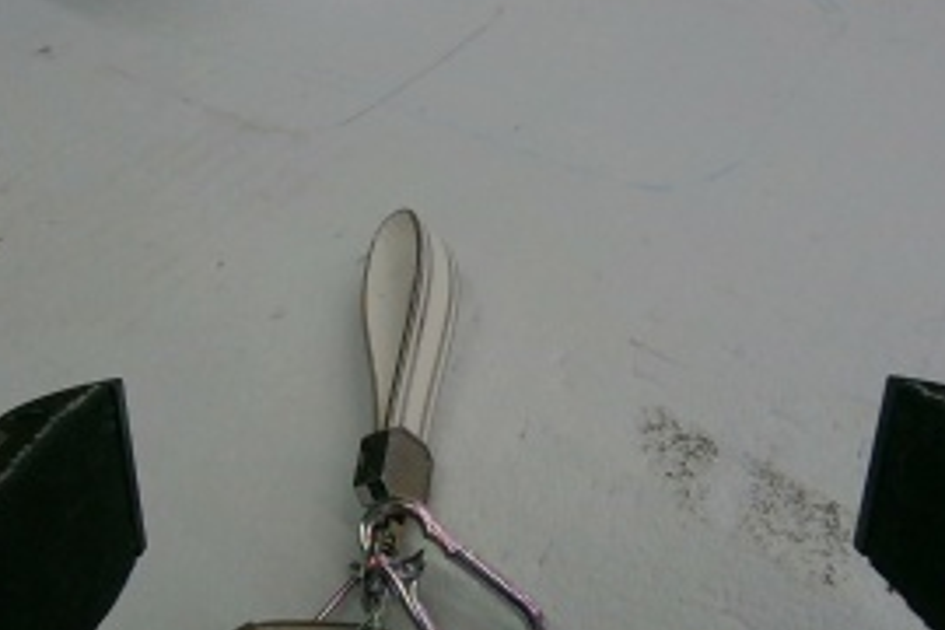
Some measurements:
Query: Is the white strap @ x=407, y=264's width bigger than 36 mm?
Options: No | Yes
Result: No
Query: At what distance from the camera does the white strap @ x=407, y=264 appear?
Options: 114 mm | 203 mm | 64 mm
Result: 203 mm
